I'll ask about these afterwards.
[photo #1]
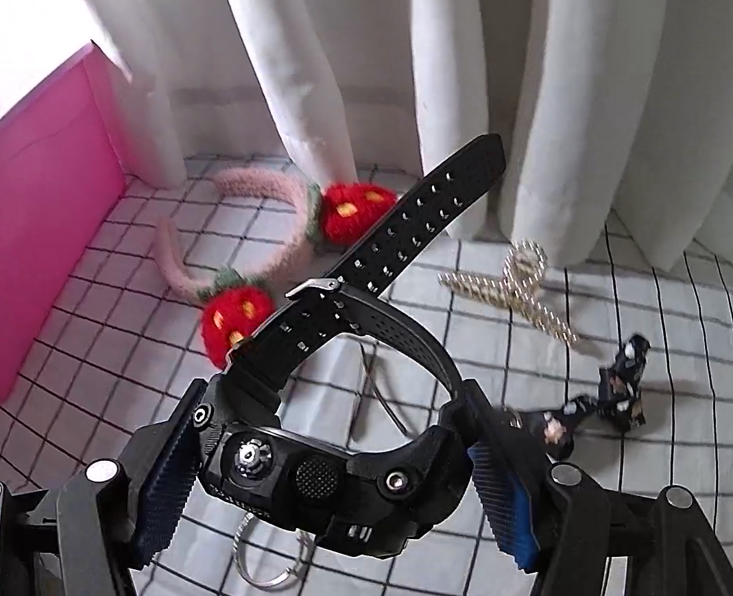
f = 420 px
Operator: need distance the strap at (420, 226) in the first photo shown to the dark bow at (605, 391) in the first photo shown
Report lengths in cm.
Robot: 20.5
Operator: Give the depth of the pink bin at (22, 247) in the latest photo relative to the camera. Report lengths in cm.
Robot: 27.8
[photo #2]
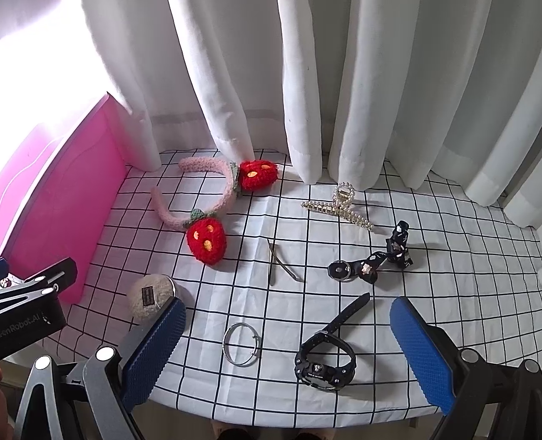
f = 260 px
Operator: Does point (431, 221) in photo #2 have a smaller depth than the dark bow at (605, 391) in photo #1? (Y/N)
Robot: N
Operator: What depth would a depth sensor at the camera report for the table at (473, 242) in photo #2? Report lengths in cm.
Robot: 34.3
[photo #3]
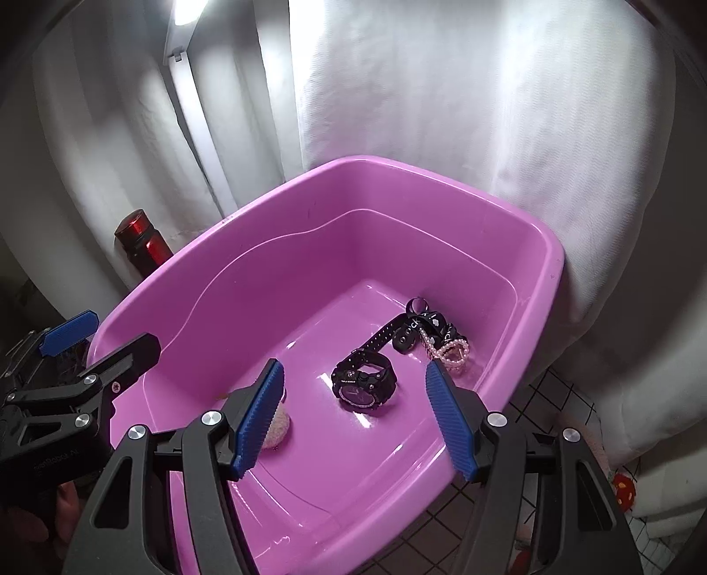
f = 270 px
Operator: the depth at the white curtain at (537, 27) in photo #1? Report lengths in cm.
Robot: 20.7
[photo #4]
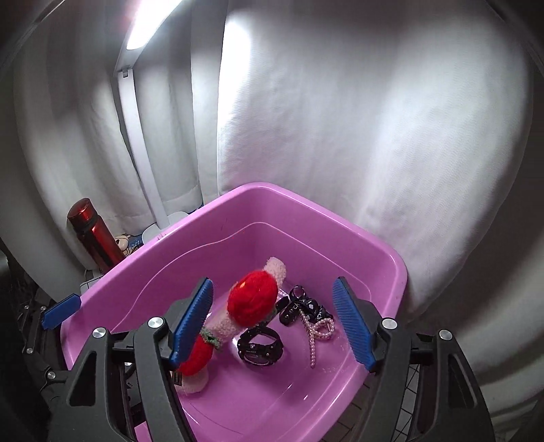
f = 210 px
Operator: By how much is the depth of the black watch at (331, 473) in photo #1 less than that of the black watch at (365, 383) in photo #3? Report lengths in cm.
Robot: 18.0
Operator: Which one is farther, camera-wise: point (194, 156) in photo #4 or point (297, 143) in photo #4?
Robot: point (194, 156) in photo #4
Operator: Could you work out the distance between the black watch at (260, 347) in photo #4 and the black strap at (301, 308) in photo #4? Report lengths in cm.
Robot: 10.6
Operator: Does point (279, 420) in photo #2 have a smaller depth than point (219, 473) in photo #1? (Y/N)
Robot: N
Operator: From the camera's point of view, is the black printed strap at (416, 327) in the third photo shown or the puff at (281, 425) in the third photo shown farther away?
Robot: black printed strap
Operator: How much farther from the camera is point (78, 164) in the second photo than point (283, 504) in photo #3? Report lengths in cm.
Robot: 8.1
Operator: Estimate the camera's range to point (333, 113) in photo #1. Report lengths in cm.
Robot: 32.0
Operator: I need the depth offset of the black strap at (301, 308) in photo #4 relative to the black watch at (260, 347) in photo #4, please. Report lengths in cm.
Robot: 7.8
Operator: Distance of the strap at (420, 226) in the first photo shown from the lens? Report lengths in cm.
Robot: 13.0
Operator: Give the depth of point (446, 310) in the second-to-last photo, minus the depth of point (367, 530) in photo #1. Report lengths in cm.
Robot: 24.7
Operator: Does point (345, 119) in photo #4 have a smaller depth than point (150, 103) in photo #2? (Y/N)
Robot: Y
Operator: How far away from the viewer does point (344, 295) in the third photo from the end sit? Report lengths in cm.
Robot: 31.5
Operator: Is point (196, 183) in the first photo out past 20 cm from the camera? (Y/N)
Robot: Y
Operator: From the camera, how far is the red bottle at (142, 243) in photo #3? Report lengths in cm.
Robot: 32.3
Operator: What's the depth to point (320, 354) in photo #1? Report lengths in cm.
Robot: 29.4
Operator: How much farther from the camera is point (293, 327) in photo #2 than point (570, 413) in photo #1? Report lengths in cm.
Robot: 6.5
